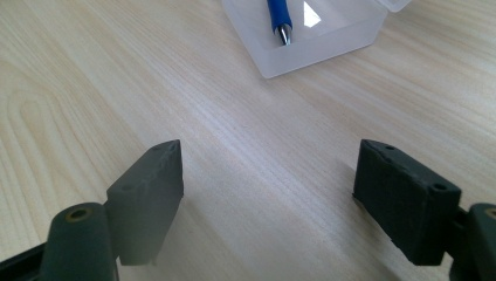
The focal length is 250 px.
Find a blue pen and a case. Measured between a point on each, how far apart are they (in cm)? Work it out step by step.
Blue pen: at (281, 19), depth ≈ 14.6 cm
Case: at (350, 26), depth ≈ 13.0 cm
Offset in the image plane ≈ 3.5 cm
Depth offset = 14.6 − 13.0 = 1.6 cm
Distance = √(offset in the image plane² + depth offset²) = √(3.5² + 1.6²) = 3.8 cm
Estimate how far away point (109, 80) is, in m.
0.15
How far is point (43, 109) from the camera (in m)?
0.14
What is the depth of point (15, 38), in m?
0.18
